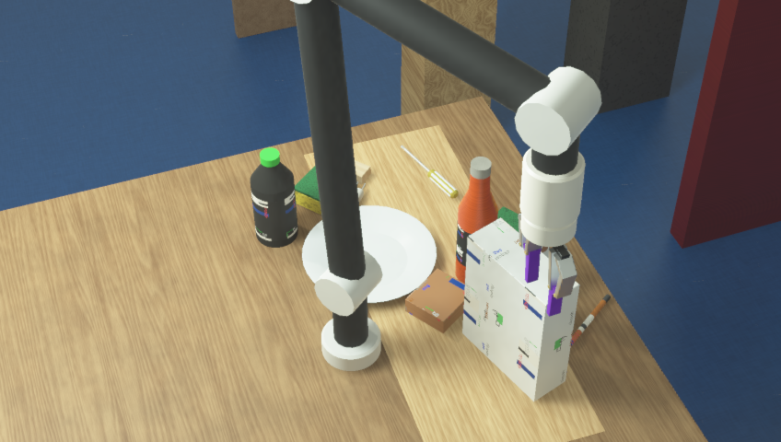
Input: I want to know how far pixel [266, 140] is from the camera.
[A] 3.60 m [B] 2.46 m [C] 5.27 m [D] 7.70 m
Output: A
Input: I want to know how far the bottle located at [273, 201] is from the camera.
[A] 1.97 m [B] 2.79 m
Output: A
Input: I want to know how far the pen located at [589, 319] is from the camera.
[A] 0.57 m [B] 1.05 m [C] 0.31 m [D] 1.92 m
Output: D
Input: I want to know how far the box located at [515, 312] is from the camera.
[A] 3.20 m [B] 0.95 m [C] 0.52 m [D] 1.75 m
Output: D
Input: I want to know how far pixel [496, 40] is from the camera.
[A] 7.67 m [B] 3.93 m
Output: B
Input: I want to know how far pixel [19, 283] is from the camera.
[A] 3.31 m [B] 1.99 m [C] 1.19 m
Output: B
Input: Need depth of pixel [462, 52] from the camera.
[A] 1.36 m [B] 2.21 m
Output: A
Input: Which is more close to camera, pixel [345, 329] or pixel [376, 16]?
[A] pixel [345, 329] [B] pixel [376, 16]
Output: B
